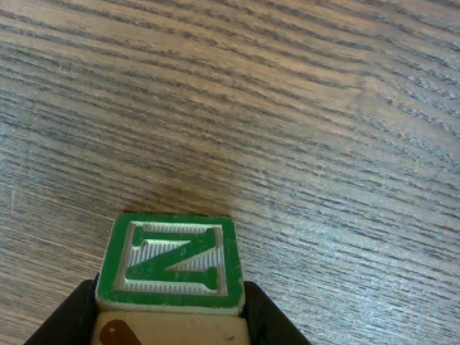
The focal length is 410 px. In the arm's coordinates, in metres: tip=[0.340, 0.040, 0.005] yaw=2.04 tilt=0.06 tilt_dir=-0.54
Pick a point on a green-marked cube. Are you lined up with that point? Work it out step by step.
Green-marked cube: pixel (172, 263)
Going straight down, the gripper lands at: (172, 251)
Offset right in the image ~ 0.001 m
Offset up in the image ~ 0.013 m, ignoring height (the point only appears below the landing spot because of the viewpoint)
Image right, in the arm's axes = (cos(yaw), sin(yaw)) = (cos(2.04), sin(2.04)) = (-0.452, 0.892)
Image up, in the arm's axes = (-sin(yaw), cos(yaw)) = (-0.892, -0.452)
Move = offset right * image right + offset up * image up = 0.001 * (-0.452, 0.892) + 0.013 * (-0.892, -0.452) = (-0.012, -0.005) m
Target = tip + move = (0.340, 0.040) + (-0.012, -0.005) = (0.328, 0.035) m
Distance to move = sqrt((-0.012)**2 + (-0.005)**2) = 0.013 m
Lined up (within 0.02 m)? 0.013 < 0.02, so yes
